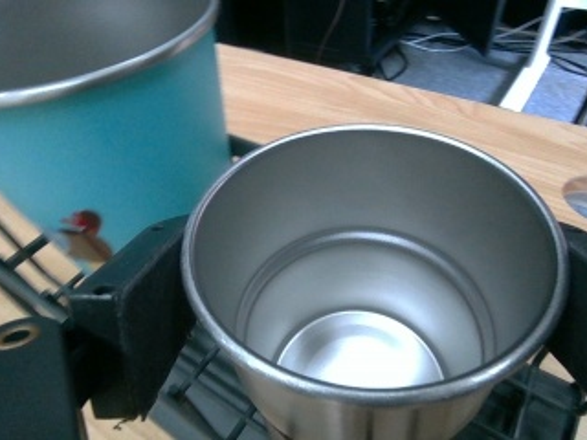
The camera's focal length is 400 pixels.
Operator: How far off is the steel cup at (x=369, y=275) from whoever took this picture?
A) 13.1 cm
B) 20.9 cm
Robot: A) 13.1 cm
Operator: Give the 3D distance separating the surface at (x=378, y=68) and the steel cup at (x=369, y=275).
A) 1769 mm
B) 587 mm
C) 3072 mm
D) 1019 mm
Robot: A) 1769 mm
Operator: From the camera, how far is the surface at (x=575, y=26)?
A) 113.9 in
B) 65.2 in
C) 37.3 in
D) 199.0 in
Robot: B) 65.2 in
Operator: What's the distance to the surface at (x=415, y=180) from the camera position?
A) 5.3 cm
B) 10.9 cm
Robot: B) 10.9 cm
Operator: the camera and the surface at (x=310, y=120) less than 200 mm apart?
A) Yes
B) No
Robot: B) No
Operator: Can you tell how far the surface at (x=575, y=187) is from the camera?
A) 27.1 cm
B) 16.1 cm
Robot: A) 27.1 cm
